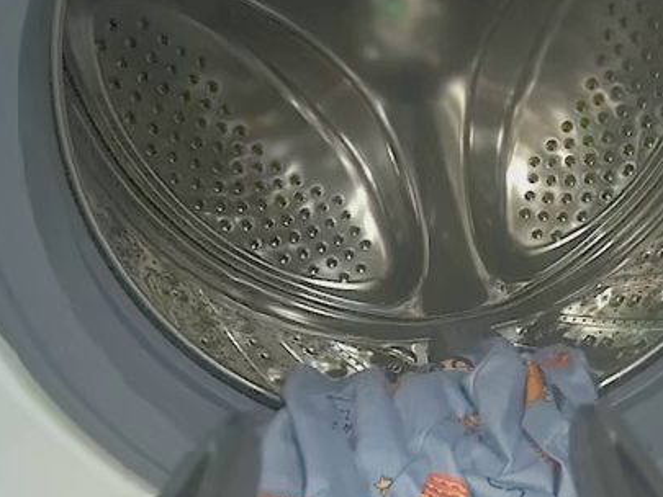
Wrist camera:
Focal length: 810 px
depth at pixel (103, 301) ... 11.8 in
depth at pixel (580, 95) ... 22.3 in
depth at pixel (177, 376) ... 12.9 in
